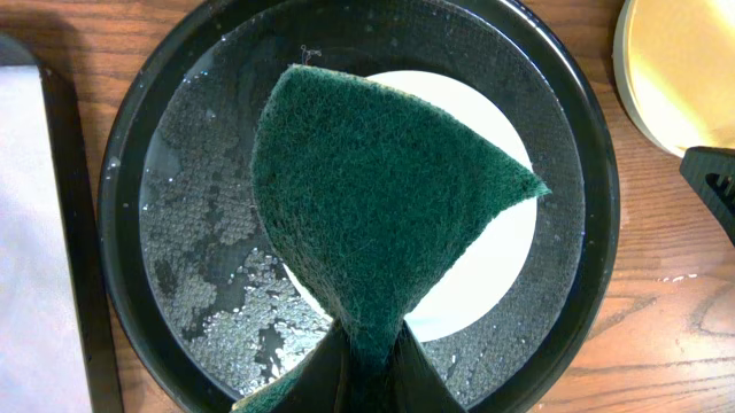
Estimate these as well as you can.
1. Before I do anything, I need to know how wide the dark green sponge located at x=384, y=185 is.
Maybe 5.8 centimeters.
